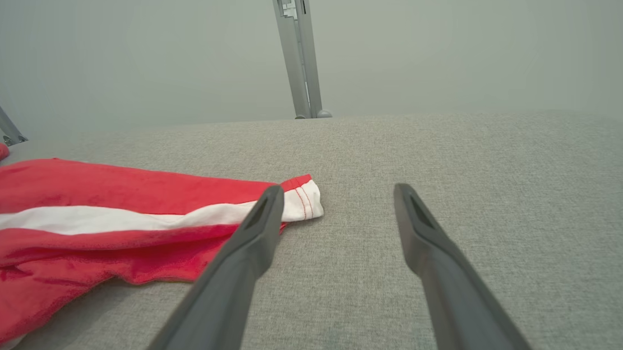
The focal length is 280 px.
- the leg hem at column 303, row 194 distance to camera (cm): 22
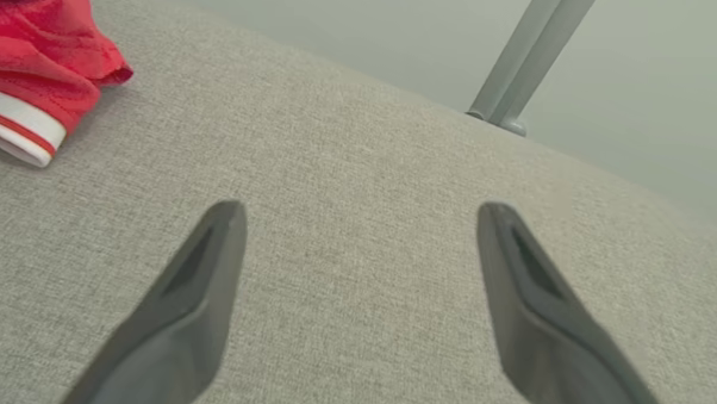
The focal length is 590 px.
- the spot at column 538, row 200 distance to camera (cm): 36
